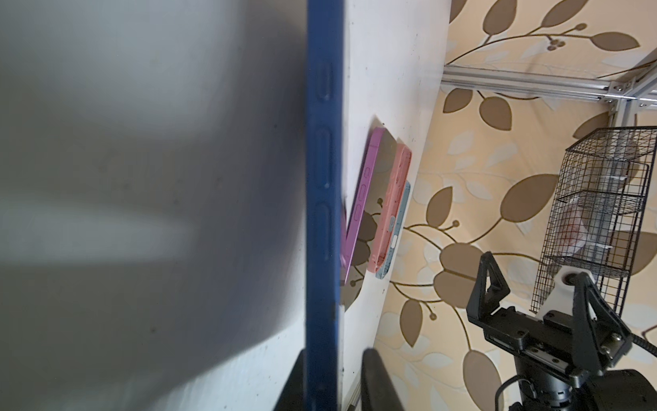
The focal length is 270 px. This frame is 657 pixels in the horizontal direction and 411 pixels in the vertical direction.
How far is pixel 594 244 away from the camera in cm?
54.6

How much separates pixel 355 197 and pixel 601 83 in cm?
76.3

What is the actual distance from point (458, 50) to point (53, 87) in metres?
0.776

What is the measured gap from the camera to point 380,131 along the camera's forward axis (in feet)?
0.641

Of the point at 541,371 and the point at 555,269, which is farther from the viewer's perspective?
the point at 555,269

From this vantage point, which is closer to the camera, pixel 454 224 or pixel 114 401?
pixel 114 401

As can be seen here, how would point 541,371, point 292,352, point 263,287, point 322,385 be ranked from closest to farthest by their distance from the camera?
point 322,385
point 263,287
point 292,352
point 541,371

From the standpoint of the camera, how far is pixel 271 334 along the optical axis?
127 millimetres

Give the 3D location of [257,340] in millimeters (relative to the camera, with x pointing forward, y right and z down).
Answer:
(117, -31, 55)

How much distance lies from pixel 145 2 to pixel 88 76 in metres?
0.016

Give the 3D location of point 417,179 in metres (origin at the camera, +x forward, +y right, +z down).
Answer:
(0.729, 0.248, -0.065)

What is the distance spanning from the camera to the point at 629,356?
1.737 ft

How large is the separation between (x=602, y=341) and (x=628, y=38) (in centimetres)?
55.8

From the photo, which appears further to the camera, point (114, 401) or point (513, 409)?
point (513, 409)

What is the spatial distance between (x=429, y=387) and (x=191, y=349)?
0.748m

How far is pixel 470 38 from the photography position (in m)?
0.596

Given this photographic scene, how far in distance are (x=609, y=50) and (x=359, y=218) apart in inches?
27.28

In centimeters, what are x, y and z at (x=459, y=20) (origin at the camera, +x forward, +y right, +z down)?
(56.2, 27.9, -36.5)

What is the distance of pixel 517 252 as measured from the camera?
0.629m

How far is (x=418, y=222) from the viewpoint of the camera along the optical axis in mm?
714

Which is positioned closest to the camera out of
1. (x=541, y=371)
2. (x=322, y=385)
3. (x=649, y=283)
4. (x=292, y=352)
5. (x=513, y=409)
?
(x=322, y=385)

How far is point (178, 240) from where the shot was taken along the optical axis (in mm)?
69

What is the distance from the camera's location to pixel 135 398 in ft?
0.223
